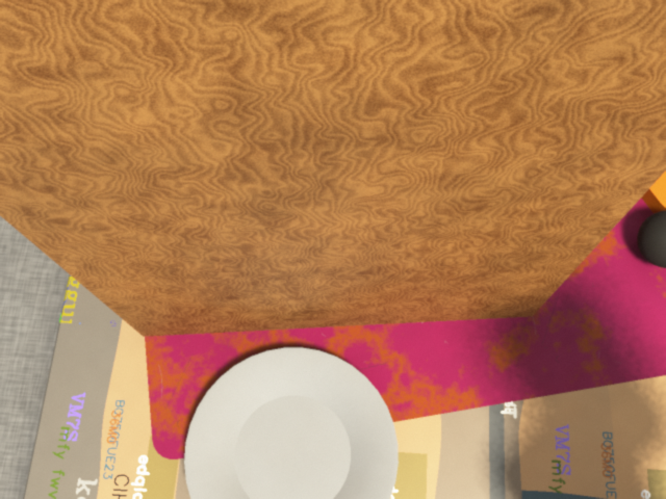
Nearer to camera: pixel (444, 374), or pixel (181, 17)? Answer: Pixel (181, 17)
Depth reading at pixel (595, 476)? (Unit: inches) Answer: 19.2 inches
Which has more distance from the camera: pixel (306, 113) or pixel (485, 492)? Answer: Pixel (485, 492)
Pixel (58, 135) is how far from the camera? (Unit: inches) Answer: 9.9 inches
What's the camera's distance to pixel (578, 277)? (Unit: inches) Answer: 21.1 inches
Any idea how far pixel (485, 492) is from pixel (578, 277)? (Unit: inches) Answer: 6.8 inches
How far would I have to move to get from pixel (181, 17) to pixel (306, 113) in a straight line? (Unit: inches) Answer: 2.4 inches
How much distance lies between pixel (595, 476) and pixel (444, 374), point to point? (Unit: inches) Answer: 4.8 inches
